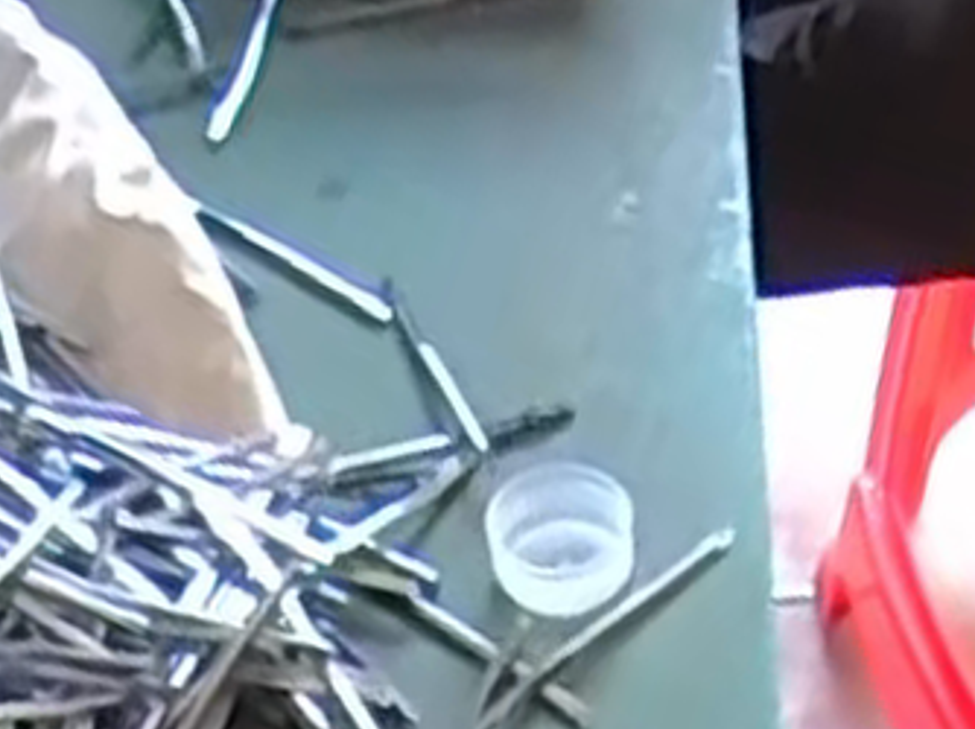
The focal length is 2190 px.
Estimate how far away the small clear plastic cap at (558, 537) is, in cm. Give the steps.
Opposite edges: (551, 449), (551, 623)
Real size ≈ 4.9 cm
Size in the image = 623 − 449 = 174 px
Distance from the camera = focal length × real size ÷ size in the image = 2190 × 4.9 ÷ 174 = 61.7 cm
